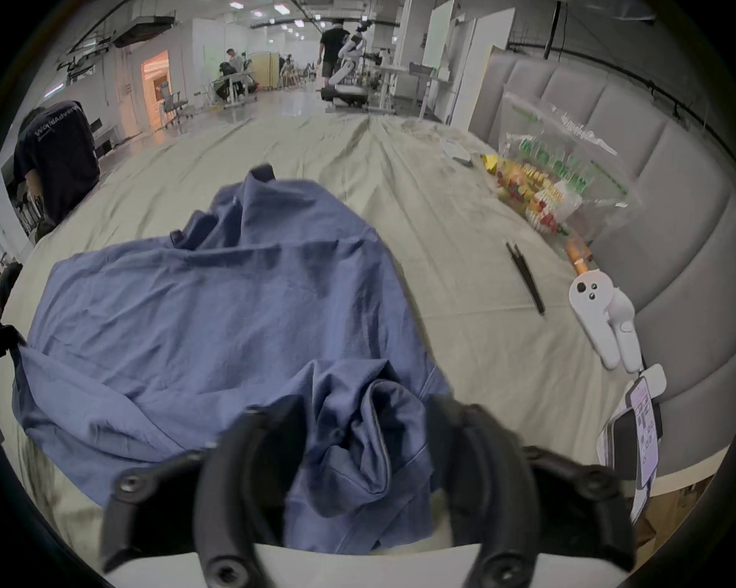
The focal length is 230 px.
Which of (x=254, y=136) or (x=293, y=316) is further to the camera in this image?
(x=254, y=136)

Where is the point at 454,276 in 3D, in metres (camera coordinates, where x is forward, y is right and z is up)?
(0.220, 0.087, 0.018)

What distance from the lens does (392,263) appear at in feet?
0.66

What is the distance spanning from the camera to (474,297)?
0.21 metres

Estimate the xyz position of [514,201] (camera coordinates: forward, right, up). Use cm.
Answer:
(31.8, 24.8, 15.9)

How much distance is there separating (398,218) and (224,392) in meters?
0.25

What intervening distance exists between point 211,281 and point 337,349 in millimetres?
134

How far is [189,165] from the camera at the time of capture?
334 mm

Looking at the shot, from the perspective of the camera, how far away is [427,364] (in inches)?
6.09

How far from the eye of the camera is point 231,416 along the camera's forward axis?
0.400 ft

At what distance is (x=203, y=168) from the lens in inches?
12.66

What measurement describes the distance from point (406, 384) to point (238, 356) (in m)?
0.12

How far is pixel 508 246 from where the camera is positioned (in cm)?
26.4

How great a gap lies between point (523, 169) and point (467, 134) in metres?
0.51

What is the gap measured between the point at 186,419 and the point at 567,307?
1.344ft

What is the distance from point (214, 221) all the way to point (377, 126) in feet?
1.72

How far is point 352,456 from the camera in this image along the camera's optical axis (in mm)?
123

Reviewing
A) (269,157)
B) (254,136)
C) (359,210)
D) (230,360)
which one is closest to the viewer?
(230,360)

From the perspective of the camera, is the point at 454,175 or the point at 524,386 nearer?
the point at 524,386

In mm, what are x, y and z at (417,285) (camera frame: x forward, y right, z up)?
(208, 46, 8)

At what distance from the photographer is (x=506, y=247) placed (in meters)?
0.26

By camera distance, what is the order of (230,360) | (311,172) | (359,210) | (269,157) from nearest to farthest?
1. (230,360)
2. (359,210)
3. (311,172)
4. (269,157)

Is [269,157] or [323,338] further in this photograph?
[269,157]
